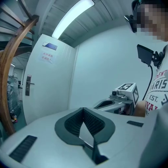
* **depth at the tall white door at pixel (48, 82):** 0.795 meters
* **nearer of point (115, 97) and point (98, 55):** point (115, 97)
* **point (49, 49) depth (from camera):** 0.736 meters
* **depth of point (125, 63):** 0.506 meters
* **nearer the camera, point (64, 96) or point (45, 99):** point (45, 99)
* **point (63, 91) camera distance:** 0.992 meters
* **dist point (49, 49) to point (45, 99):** 0.974 meters
